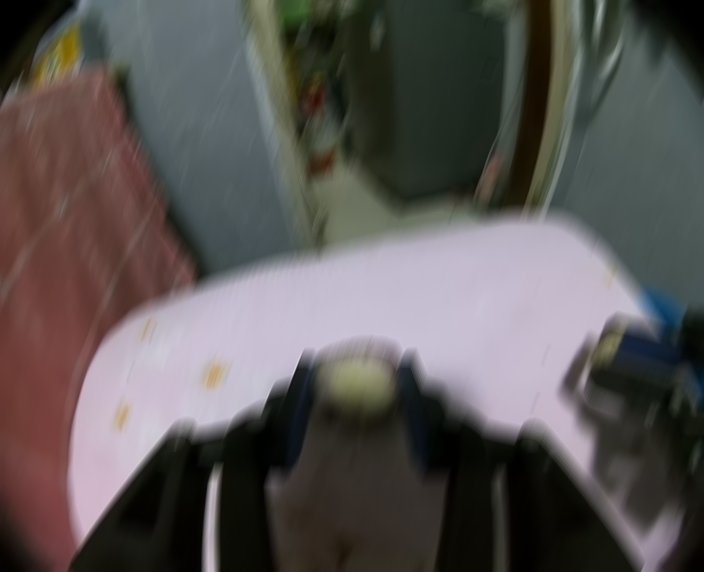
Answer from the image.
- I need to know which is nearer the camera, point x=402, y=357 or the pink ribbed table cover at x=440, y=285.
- Point x=402, y=357.
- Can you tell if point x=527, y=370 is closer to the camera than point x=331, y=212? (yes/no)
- Yes.
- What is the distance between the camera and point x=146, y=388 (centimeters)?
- 11.0 cm.
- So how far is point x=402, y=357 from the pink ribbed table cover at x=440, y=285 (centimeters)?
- 5.0 cm.
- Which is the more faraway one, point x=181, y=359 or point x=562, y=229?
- Point x=562, y=229.
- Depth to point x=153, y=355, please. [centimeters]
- 12.3 cm.
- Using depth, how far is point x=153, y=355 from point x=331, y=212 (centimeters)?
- 104.4 cm.
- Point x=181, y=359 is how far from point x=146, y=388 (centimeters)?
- 2.9 cm.
